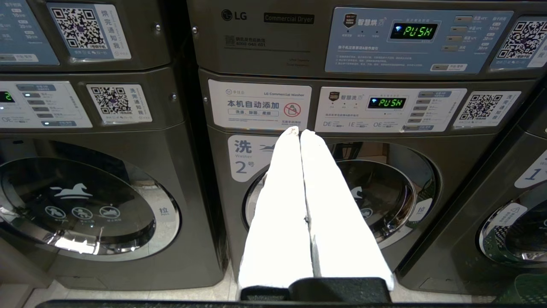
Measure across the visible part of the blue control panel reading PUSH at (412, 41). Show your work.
Real span ≈ 27.8 cm
Edge pixels: (329, 39), (495, 43)
Span in the image = sqrt((495 - 329)^2 + (43 - 39)^2) = 166 px
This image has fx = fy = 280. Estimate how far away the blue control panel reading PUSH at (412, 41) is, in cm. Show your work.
Distance = focal length * real span / span in the image = 280 * 27.8 / 166 = 46.9 cm
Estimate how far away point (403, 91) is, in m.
0.516
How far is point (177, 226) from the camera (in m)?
0.840
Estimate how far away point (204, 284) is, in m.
1.146
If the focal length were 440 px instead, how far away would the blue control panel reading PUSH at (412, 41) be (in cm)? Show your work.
Distance = focal length * real span / span in the image = 440 * 27.8 / 166 = 73.7 cm
